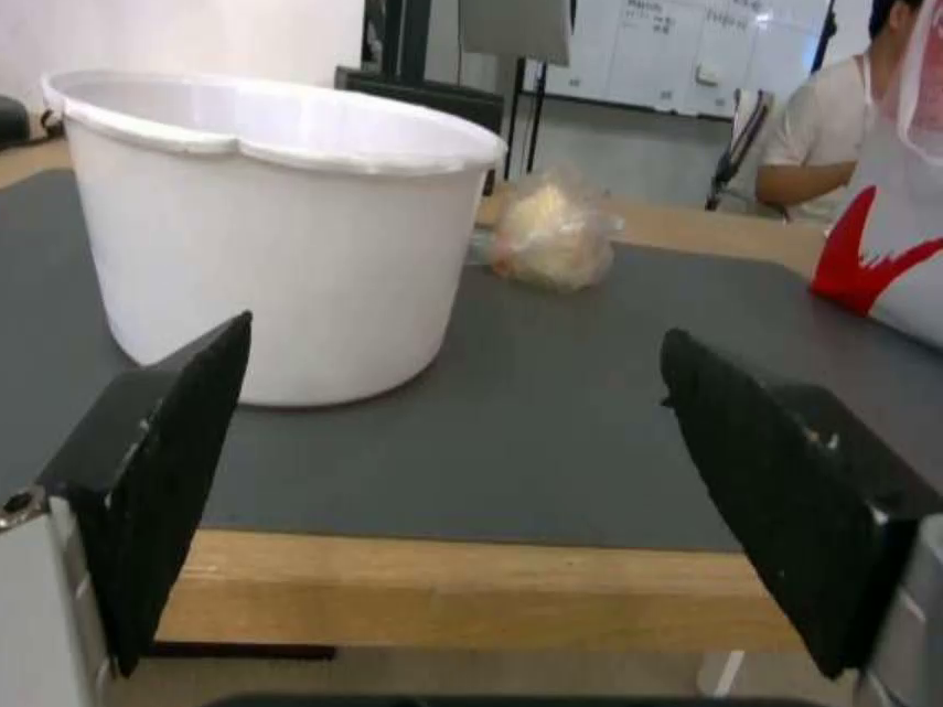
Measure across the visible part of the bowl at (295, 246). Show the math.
True size ~ 17.0 cm
Edge pixels: (86, 225), (463, 263)
Size in the image = sqrt((463 - 86)**2 + (263 - 225)**2) = 379 px
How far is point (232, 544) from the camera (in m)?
0.187
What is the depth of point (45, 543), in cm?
6.9
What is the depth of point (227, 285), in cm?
21.0
